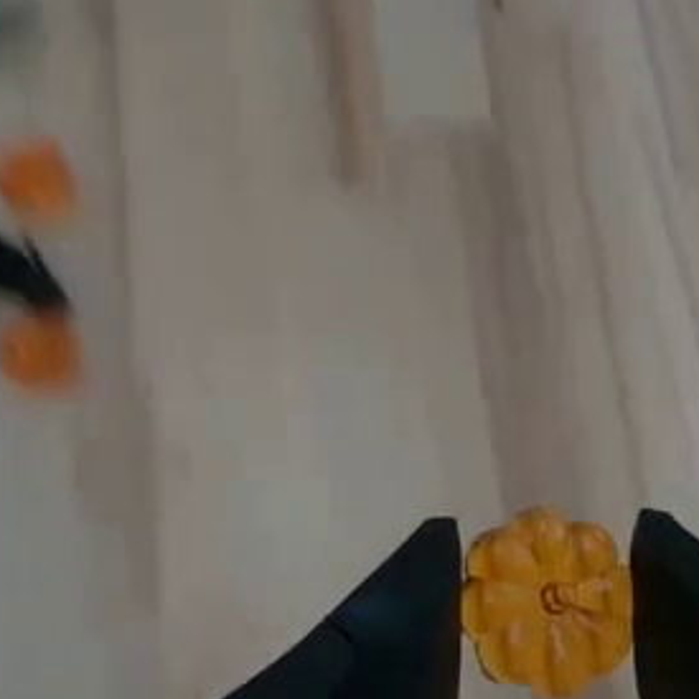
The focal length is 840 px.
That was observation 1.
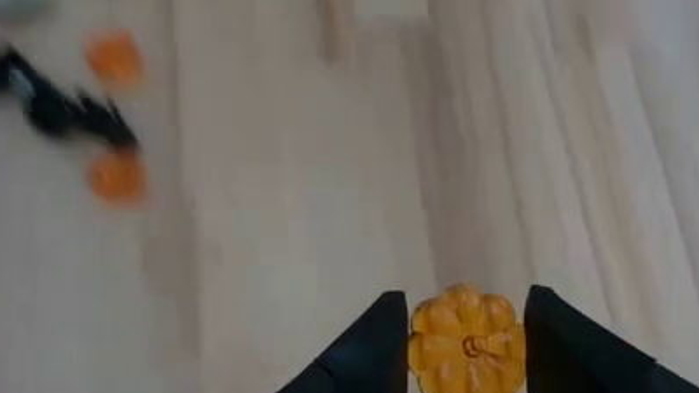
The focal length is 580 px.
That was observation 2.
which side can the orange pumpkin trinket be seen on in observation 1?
left
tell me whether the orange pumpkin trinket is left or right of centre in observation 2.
left
